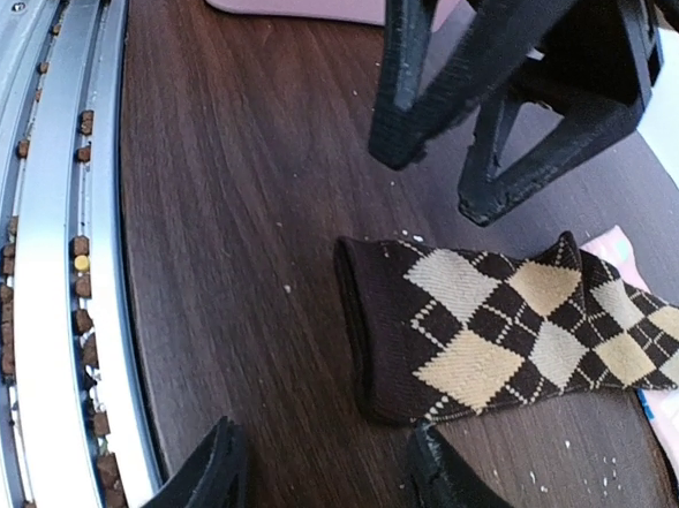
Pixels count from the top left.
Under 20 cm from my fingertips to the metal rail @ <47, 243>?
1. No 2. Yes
2. Yes
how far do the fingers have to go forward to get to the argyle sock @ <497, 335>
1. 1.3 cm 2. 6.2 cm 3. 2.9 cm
2. 6.2 cm
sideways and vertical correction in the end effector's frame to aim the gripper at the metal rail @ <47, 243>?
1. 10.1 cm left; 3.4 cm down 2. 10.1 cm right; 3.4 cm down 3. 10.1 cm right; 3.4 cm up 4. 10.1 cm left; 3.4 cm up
4. 10.1 cm left; 3.4 cm up
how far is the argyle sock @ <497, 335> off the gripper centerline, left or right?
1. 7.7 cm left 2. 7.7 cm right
2. 7.7 cm right
